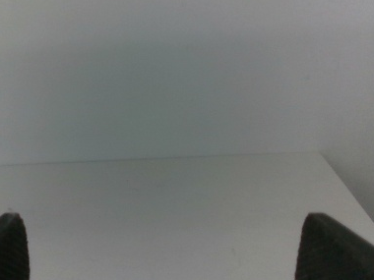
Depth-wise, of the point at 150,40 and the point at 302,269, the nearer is the point at 302,269.
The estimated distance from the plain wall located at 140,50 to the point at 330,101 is 0.276 metres.
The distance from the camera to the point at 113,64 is 0.606 metres.
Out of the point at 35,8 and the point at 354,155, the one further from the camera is the point at 354,155.
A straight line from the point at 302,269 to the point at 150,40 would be 0.513 metres long.
